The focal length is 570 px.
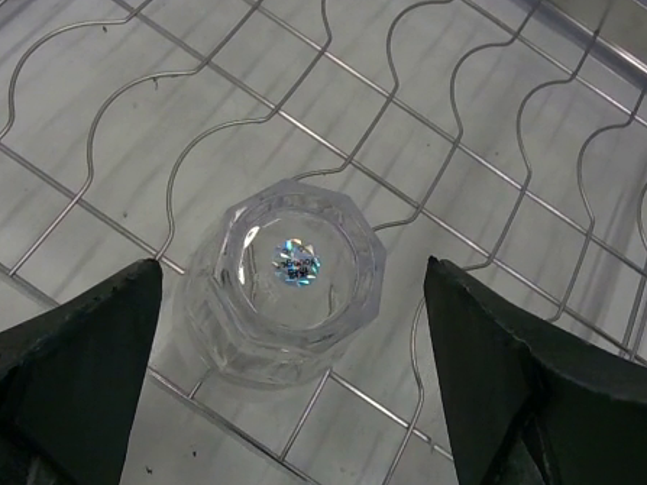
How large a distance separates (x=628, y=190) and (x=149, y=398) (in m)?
0.30

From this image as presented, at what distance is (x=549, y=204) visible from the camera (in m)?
0.33

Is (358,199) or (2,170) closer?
(2,170)

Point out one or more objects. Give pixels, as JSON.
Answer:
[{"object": "glass tumbler", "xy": [287, 284]}]

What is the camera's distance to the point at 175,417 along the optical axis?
0.24 meters

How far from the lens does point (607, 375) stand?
0.259 feet

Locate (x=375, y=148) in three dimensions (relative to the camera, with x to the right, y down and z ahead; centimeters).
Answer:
(2.9, -5.2, 31.0)

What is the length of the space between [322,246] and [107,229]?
0.15 m

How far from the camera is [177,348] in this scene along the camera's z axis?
251mm

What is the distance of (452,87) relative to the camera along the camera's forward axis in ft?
1.09

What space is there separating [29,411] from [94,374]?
0.081ft

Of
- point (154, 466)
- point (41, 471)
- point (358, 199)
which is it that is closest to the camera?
point (41, 471)

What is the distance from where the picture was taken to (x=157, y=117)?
0.28 m

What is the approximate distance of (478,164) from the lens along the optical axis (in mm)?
324

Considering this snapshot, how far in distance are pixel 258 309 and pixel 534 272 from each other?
0.21 metres

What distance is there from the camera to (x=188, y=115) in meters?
0.29

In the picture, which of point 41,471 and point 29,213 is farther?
point 29,213

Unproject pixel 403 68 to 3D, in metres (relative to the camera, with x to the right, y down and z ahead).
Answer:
(0.047, -0.103, 0.331)
